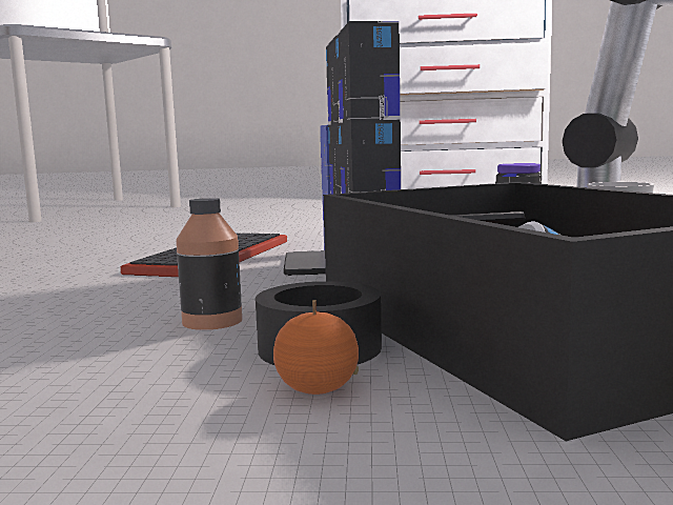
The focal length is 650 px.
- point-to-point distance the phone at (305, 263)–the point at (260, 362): 38.1cm.
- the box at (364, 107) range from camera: 75.0cm.
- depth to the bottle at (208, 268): 62.2cm.
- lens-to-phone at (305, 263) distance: 90.8cm.
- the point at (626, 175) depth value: 255.3cm.
